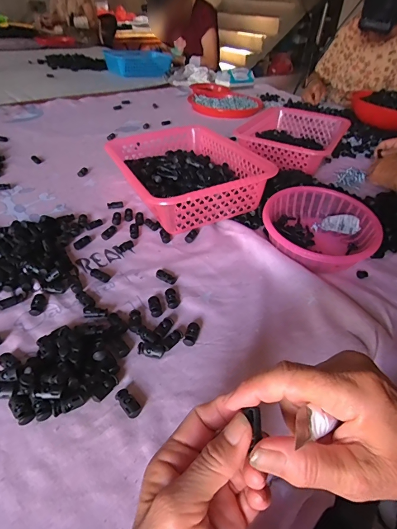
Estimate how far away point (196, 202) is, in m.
0.571
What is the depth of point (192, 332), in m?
0.386
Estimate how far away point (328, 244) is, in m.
0.503
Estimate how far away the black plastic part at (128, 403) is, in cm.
32.2
